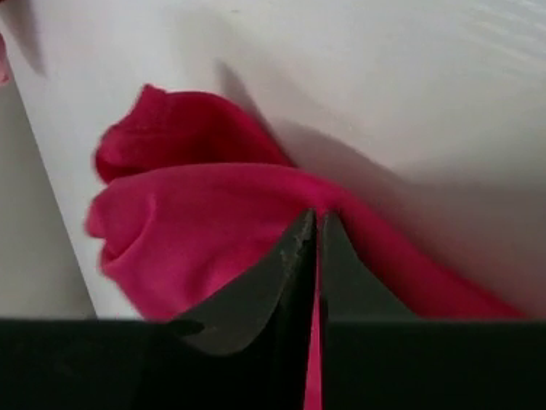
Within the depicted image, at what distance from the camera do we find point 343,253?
0.359 feet

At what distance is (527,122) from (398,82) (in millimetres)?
32

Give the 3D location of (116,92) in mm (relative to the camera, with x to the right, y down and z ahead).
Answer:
(-78, -57, 292)

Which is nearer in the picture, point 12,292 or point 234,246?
point 234,246

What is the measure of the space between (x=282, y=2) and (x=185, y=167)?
0.175 feet

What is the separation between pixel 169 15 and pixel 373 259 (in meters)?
0.12

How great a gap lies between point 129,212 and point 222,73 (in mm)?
54

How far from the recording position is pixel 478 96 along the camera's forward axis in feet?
0.34

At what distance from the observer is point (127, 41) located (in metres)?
0.25

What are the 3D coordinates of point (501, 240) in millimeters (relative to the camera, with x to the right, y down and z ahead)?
(47, 8, 114)

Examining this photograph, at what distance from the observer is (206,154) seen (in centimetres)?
18.3

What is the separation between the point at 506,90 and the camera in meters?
0.10

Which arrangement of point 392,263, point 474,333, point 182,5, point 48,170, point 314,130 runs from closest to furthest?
point 474,333, point 392,263, point 314,130, point 182,5, point 48,170

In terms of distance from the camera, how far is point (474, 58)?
0.10 meters

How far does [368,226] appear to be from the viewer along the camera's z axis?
0.454ft

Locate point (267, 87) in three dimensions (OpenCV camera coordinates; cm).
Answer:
(-0.1, -3.4, 16.6)

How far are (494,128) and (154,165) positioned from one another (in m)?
0.11

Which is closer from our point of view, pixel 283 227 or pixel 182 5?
pixel 283 227

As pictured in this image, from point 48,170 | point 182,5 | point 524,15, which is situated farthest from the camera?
point 48,170

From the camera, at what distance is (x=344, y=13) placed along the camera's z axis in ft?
0.40

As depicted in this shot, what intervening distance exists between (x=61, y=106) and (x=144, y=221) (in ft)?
0.94

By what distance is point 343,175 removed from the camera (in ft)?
0.50

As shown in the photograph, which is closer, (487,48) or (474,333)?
(474,333)
